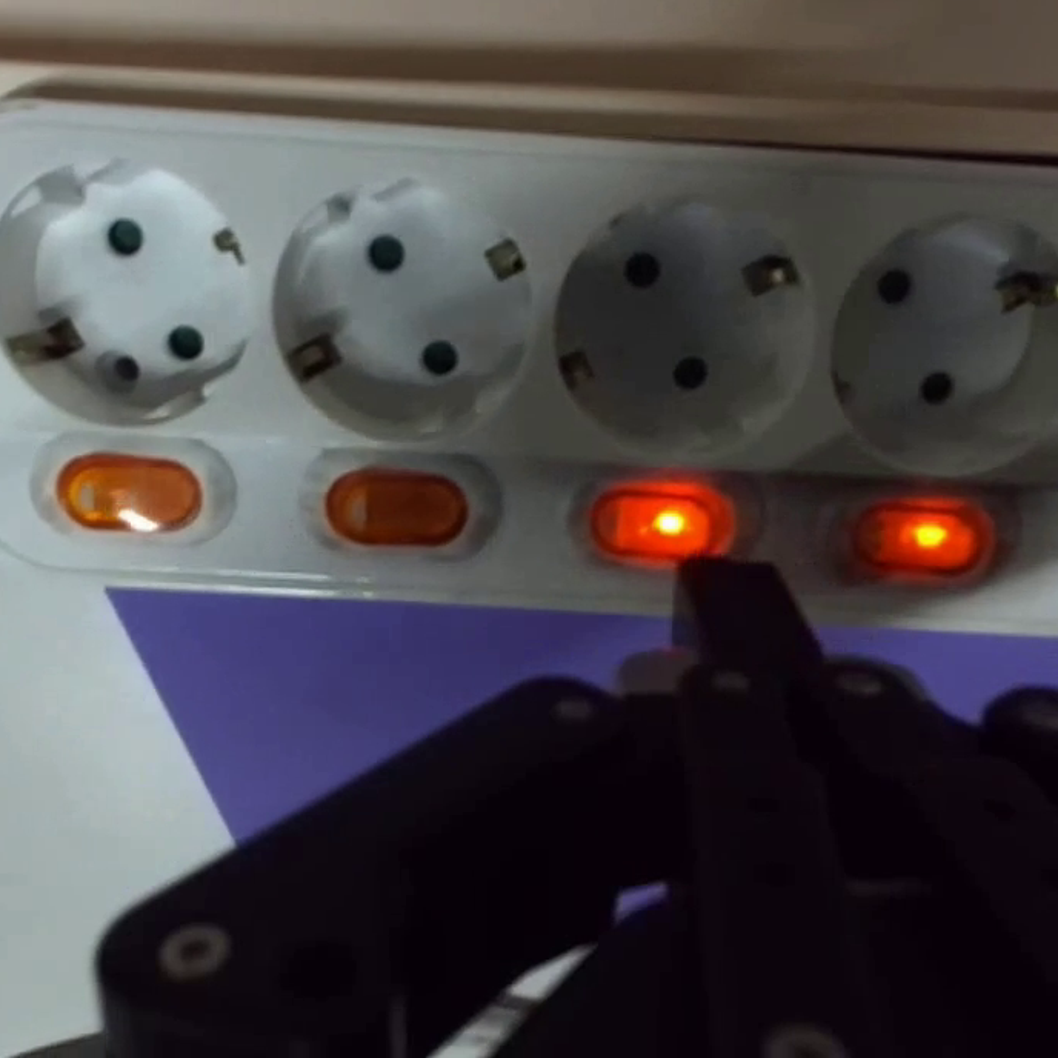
[request] Imagine someone sliding the power strip over to the glowing switch. Right or left, in the image?
[reply] Left.
[request] Is the gripper opening of 0.03 m wide enough to fit around the glowing switch? Reply YES or NO.
[reply] YES.
